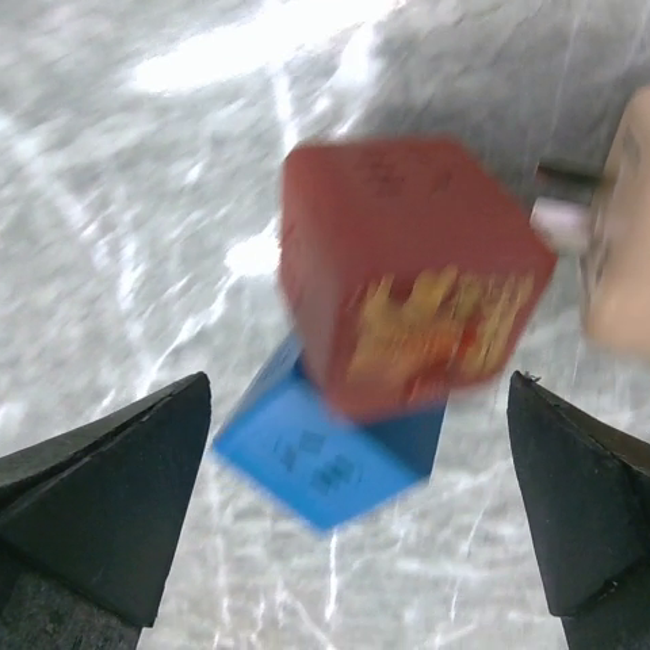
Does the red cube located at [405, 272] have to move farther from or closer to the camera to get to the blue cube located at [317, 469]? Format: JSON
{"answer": "farther"}
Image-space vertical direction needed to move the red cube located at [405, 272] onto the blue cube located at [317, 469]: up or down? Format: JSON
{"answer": "down"}
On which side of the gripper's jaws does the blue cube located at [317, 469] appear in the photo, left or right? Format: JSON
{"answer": "left"}
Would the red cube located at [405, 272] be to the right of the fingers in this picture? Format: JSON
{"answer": true}
